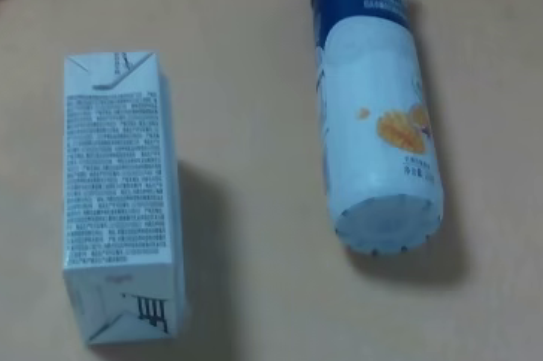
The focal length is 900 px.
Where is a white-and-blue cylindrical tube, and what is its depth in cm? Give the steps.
Pixel: (378, 91)
Endpoints: (318, 96), (420, 77)
Apparent size = √((420 - 318)² + (96 - 77)²) = 104 px
Physical size ≈ 4.8 cm
Distance from the camera = focal length × physical size / apparent size = 900 × 4.8 / 104 = 41.5 cm
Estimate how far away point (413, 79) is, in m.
0.417
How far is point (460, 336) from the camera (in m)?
0.398
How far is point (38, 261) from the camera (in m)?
0.412
